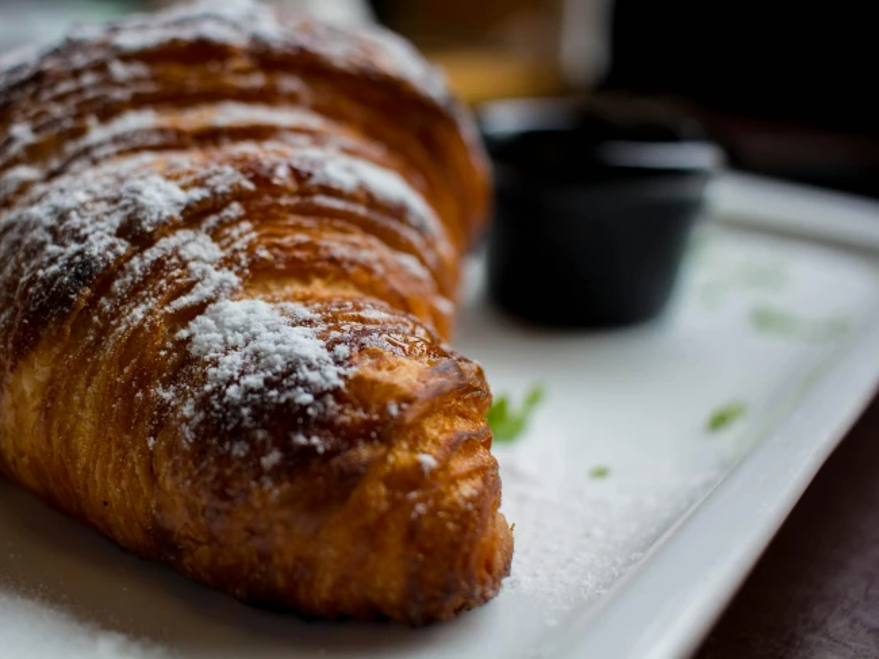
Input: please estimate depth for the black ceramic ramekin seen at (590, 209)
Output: approximately 378 millimetres
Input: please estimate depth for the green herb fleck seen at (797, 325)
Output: approximately 373 millimetres
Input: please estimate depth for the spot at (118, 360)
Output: approximately 262 millimetres
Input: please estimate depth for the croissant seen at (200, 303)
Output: approximately 266 millimetres
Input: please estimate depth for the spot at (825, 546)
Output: approximately 287 millimetres
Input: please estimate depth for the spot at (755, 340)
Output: approximately 366 millimetres
